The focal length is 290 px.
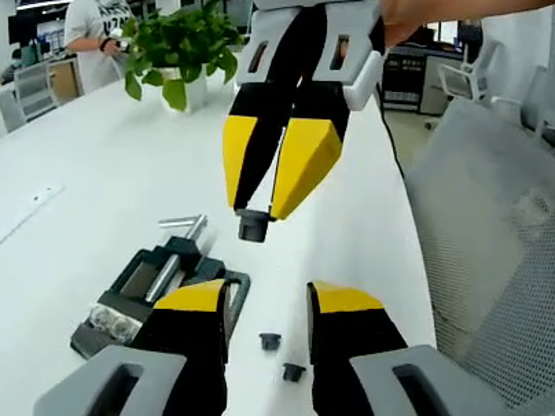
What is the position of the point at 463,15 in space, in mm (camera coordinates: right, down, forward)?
(176, -165, 181)

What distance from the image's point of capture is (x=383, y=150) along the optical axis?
0.54 m

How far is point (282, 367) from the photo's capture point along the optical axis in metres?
0.22

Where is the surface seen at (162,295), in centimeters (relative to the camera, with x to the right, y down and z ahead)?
(-10.3, 8.4, 24.5)

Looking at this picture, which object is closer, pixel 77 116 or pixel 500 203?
pixel 500 203

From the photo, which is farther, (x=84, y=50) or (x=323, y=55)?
(x=84, y=50)

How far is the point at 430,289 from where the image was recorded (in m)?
0.29

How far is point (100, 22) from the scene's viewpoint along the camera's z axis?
103.2 centimetres

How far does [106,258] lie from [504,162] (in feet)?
1.57

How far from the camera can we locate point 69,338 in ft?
0.71

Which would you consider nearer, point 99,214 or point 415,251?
point 415,251

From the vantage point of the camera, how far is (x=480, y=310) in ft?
0.71

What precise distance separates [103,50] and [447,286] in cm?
154.5

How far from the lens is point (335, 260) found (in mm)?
326

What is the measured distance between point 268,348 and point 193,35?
2.255ft

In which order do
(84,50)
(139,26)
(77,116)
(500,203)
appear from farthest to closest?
(84,50) > (77,116) > (139,26) > (500,203)

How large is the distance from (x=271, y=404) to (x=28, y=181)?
607 mm

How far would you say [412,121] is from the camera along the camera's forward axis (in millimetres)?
2474

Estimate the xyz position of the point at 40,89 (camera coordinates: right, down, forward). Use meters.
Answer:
(-2.384, -1.069, 2.008)

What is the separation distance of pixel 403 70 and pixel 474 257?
110.26 inches

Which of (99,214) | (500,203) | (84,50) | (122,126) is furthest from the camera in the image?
(84,50)

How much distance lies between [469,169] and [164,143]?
0.56m

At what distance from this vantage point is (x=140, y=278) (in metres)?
0.26
